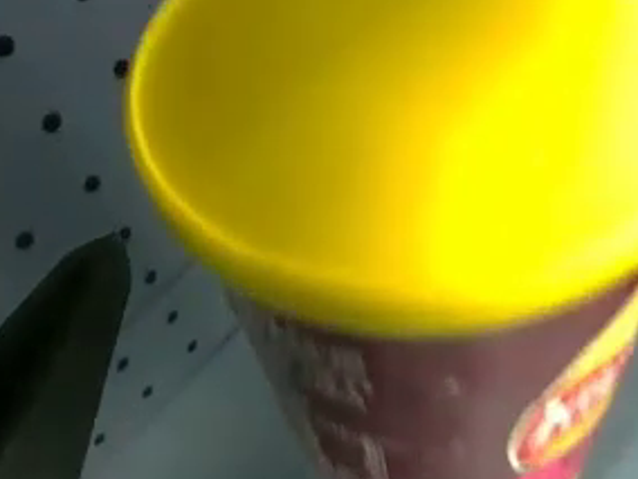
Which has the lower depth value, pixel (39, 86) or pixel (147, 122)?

Pixel (147, 122).

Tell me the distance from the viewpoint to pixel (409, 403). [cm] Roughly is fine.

Approximately 9 centimeters.

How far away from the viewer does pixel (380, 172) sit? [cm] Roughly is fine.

Approximately 8 centimeters.

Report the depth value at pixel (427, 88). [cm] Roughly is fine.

Approximately 8 centimeters.

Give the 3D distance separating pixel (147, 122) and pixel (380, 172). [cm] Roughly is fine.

Approximately 3 centimeters.

